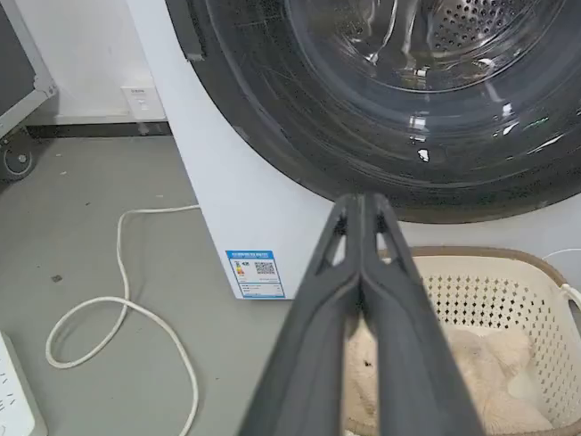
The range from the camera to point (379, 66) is 0.459 metres.
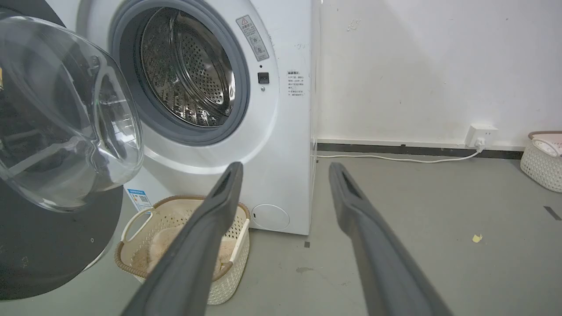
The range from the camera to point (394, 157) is 1.002 metres.
